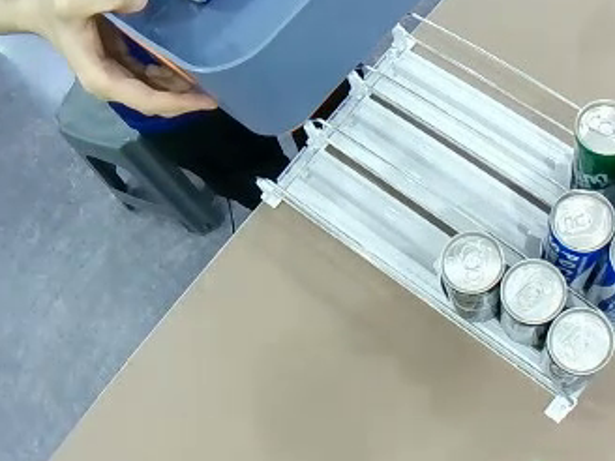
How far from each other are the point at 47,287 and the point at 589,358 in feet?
5.337

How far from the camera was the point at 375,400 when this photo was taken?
0.622m

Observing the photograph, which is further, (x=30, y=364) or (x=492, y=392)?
(x=30, y=364)

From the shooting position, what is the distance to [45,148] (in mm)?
1961

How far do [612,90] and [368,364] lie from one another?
1.260ft

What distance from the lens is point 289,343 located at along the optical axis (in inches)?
26.03

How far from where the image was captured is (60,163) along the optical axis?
192.6 cm

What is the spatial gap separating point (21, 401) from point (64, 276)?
14.51 inches

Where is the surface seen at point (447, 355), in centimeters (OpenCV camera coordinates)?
(13.1, 11.7, 61.9)

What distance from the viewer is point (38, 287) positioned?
180.4cm

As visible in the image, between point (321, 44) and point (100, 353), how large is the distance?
4.743 ft

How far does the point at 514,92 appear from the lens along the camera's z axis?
2.242 ft

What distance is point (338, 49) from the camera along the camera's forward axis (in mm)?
443

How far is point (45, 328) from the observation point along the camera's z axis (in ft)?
5.760

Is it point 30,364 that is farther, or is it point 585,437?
point 30,364

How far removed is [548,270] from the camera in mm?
498

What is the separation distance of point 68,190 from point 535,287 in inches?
64.91

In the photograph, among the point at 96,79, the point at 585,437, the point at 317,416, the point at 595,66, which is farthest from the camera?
the point at 595,66

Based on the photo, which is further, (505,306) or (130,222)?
(130,222)

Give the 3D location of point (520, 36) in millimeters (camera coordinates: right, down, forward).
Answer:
(233, -218, 705)

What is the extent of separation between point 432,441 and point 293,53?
1.237ft

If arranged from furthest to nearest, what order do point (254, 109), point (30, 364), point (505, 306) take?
point (30, 364) > point (505, 306) > point (254, 109)

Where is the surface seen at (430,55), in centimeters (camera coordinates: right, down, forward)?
(13.4, -19.5, 72.3)
